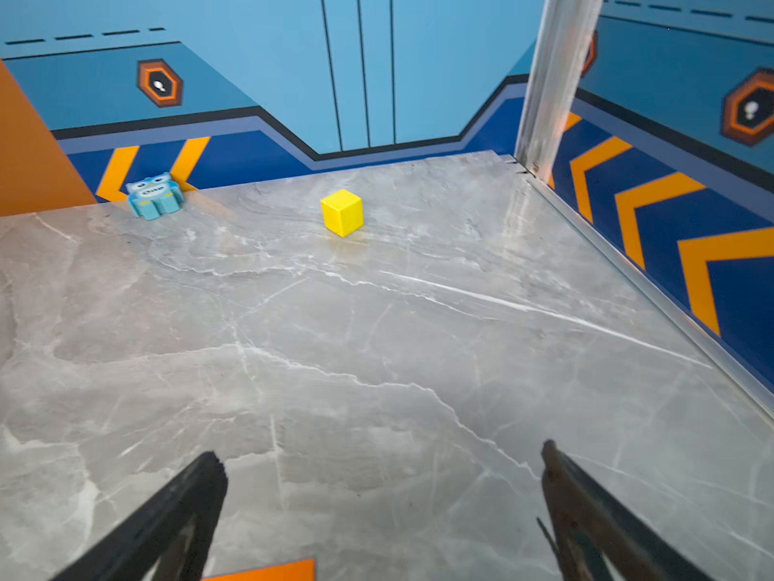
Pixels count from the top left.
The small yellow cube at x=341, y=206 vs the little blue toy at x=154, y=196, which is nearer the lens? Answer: the small yellow cube
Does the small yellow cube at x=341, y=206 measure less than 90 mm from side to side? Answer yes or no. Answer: yes
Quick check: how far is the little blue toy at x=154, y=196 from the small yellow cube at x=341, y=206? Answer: approximately 23 cm
